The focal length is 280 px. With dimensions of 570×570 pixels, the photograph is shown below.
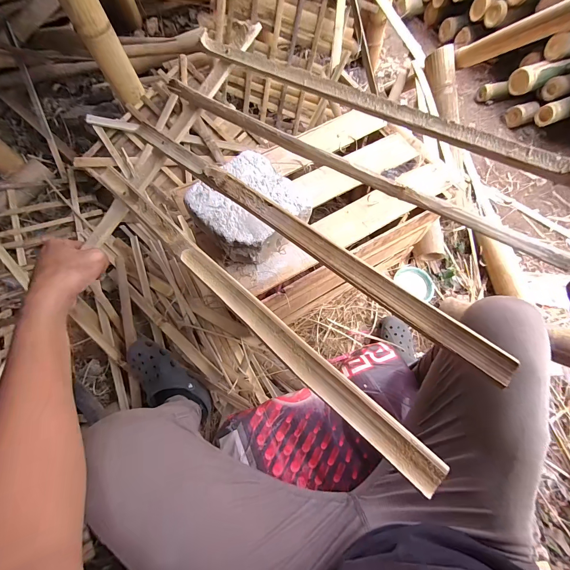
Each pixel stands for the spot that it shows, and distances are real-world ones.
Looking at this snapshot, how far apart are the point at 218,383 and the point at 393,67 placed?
1.575 m

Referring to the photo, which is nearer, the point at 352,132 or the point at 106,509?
the point at 106,509

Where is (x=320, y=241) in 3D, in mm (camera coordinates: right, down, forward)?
(35, -43, 277)

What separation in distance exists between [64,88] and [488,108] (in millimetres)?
1893

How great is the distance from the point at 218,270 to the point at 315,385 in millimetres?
152

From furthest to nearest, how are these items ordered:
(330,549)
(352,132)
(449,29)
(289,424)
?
(449,29) → (352,132) → (289,424) → (330,549)

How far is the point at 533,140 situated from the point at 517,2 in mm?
507

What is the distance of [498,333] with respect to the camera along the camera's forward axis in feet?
1.315

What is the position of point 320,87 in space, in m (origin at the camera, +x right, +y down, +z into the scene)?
(0.044, -0.241, 0.339)

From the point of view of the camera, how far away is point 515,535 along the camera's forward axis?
349 mm

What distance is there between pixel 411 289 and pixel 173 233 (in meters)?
0.814

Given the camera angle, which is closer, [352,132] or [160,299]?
[352,132]

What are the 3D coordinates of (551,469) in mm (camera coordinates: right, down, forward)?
(725, 501, 757)

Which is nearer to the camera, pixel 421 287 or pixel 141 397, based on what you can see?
pixel 141 397

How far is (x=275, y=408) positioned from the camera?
22.14 inches

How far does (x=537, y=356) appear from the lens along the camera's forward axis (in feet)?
1.276

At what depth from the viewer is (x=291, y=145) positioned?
326 mm

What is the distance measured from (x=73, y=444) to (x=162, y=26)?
6.146 feet

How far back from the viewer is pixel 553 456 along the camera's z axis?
766 mm

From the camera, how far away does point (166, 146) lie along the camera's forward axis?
0.379 meters

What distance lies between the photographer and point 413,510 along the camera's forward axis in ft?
1.269

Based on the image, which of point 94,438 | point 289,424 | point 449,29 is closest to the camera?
point 94,438

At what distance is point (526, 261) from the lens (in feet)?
3.190
